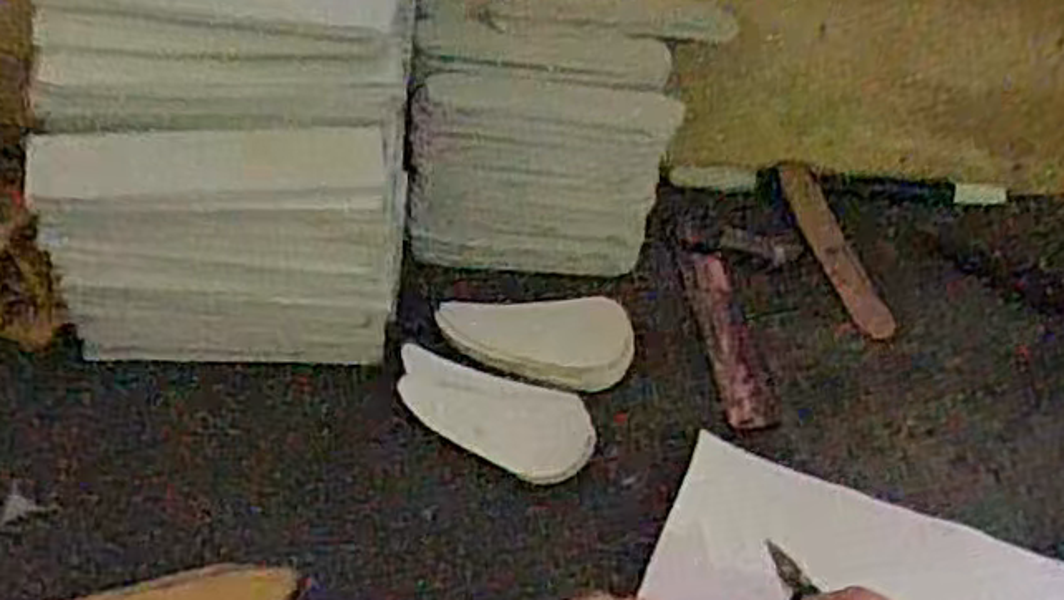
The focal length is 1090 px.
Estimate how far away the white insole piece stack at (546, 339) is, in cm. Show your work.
Edges: (445, 339), (634, 331)
Real size ≈ 7.0 cm
Apparent size = √((634 - 445)² + (339 - 331)²) = 189 px
Depth = focal length × real size / apparent size = 1090 × 7.0 / 189 = 40.4 cm
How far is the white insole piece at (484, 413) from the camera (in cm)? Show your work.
Edges: (396, 388), (594, 451)
Real size ≈ 7.3 cm
Apparent size = √((594 - 396)² + (451 - 388)²) = 208 px
Depth = focal length × real size / apparent size = 1090 × 7.3 / 208 = 38.3 cm
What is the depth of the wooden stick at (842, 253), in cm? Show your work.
Edges: (783, 162), (884, 339)
Real size ≈ 8.5 cm
Apparent size = √((884 - 783)² + (339 - 162)²) = 204 px
Depth = focal length × real size / apparent size = 1090 × 8.5 / 204 = 45.4 cm
